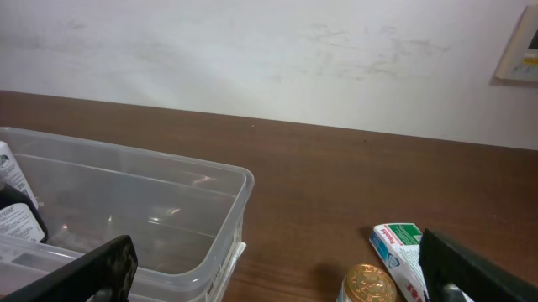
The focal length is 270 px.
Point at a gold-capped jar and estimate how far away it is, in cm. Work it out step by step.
Location: (368, 286)
Edge pixels: (343, 283), (393, 283)
Apparent size = 393 - 343 = 50 px
True size ≈ 4.2 cm
Depth = focal length · true size / apparent size = 270 · 4.2 / 50 = 22.7 cm
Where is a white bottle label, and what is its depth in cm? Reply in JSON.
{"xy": [19, 226], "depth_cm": 25.7}
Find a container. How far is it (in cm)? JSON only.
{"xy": [114, 190], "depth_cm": 32.0}
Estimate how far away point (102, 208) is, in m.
0.34
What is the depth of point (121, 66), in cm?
63.3
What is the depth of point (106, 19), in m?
0.59
